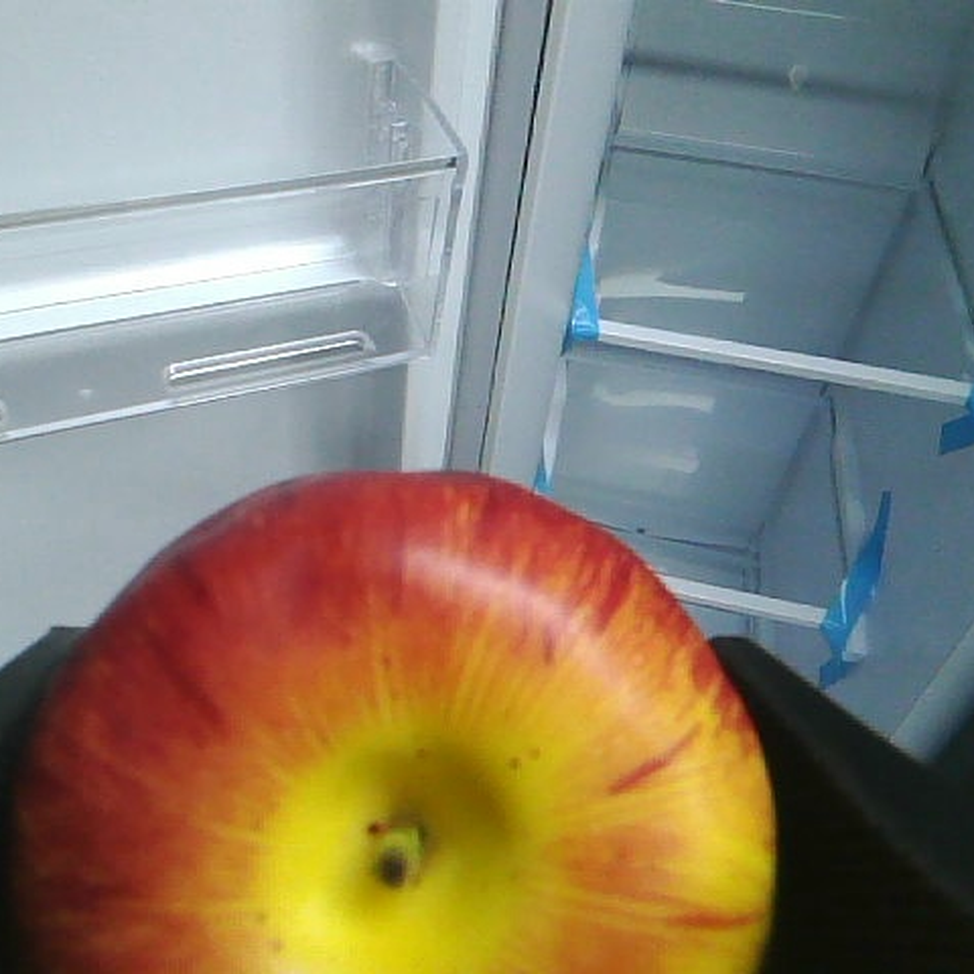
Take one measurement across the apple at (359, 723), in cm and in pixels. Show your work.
Actual size ≈ 6.4 cm
Endpoints: (35, 723), (749, 723)
Apparent size = 749 - 35 = 714 px
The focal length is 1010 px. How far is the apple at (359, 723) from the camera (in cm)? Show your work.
Depth = focal length * actual size / apparent size = 1010 * 6.4 / 714 = 9.1 cm
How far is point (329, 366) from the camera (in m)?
0.365
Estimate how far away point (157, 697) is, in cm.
8.6
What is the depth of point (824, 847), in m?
0.087
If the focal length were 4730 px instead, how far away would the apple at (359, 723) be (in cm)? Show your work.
Depth = focal length * actual size / apparent size = 4730 * 6.4 / 714 = 42.4 cm
